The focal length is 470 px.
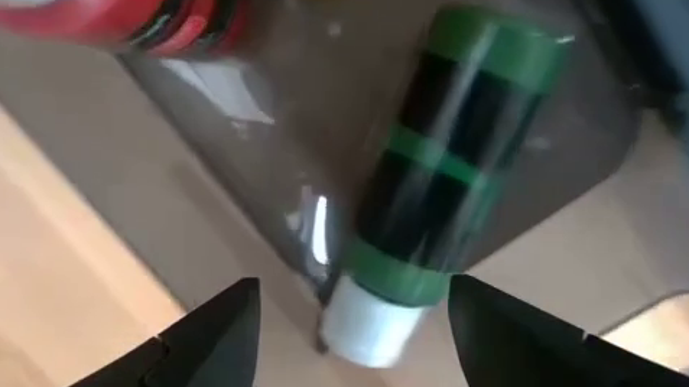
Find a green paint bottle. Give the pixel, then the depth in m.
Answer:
(439, 189), 0.128 m

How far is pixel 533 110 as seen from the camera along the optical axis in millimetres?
128

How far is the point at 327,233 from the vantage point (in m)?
0.160

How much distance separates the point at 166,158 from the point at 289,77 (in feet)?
0.160

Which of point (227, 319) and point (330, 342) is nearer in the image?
point (227, 319)

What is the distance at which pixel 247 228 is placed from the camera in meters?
0.159

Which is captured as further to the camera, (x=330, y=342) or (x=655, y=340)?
(x=655, y=340)

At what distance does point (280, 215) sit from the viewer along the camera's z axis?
158 mm

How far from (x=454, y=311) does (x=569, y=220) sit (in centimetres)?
7.9

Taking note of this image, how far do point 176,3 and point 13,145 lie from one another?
102 mm

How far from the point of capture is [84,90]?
0.147 metres

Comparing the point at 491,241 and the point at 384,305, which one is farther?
the point at 491,241

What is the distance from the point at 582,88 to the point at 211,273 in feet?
0.446

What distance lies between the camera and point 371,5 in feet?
0.471

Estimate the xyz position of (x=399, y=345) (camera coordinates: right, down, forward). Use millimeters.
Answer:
(17, 48, 147)

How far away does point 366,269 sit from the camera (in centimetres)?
13.8

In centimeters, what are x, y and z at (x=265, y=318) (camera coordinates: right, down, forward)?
(-2.9, 4.6, 16.7)

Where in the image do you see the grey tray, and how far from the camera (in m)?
(526, 227), 0.161 m

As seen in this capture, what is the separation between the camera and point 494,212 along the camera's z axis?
159mm
